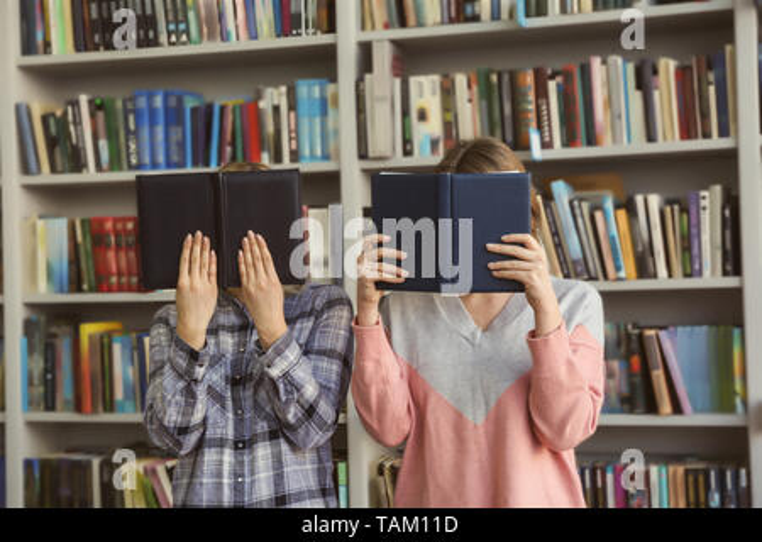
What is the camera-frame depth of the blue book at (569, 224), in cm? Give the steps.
Edges: (559, 179), (578, 276)
Actual size parallel to the image plane ≈ 24.1 cm
Size in pixels = √((578 - 559)² + (276 - 179)²) = 99 px
Focal length ≈ 930 px
Depth = focal length · actual size / size in pixels = 930 · 24.1 / 99 = 226.4 cm
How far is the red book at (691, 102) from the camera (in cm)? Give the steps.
Edges: (687, 65), (693, 139)
Actual size parallel to the image plane ≈ 17.9 cm
Size in pixels = √((693 - 687)² + (139 - 65)²) = 74 px
Depth = focal length · actual size / size in pixels = 930 · 17.9 / 74 = 225.0 cm
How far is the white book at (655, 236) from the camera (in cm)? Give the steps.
Edges: (653, 193), (661, 278)
Actual size parallel to the image plane ≈ 20.7 cm
Size in pixels = √((661 - 653)² + (278 - 193)²) = 85 px
Depth = focal length · actual size / size in pixels = 930 · 20.7 / 85 = 226.5 cm
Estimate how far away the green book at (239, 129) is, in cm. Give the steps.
Edges: (237, 105), (240, 162)
Actual size parallel to the image plane ≈ 15.3 cm
Size in pixels = √((240 - 237)² + (162 - 105)²) = 57 px
Depth = focal length · actual size / size in pixels = 930 · 15.3 / 57 = 249.6 cm
